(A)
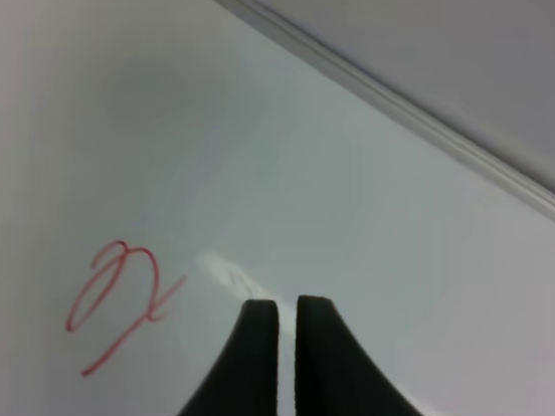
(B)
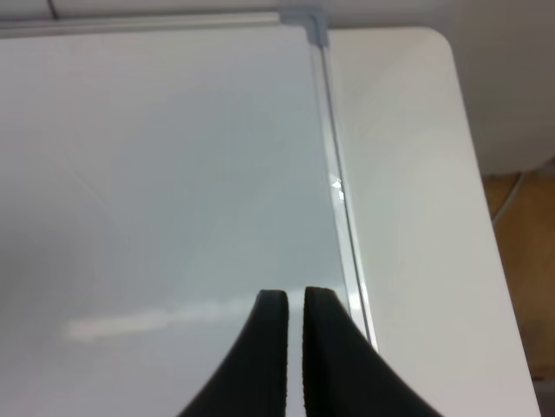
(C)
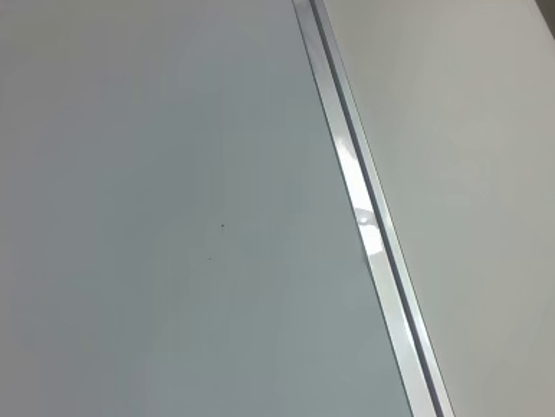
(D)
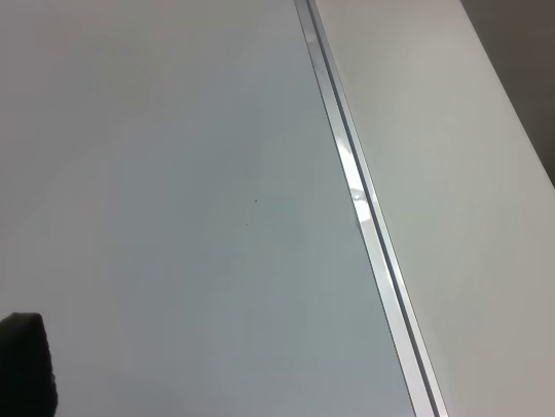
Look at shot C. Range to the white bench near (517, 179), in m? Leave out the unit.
0.458

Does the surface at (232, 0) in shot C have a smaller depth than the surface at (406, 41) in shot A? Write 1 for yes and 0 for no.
0

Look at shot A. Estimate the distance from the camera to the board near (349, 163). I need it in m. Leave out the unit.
0.436

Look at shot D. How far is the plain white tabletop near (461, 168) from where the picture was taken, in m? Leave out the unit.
0.453

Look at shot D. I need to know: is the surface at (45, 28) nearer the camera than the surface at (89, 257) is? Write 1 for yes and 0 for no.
0

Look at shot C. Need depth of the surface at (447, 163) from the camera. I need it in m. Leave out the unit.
0.463

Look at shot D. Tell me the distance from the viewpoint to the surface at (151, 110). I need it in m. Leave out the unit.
0.487

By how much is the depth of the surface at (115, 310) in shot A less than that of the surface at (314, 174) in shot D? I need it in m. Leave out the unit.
0.059

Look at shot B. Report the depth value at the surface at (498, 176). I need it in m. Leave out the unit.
1.362

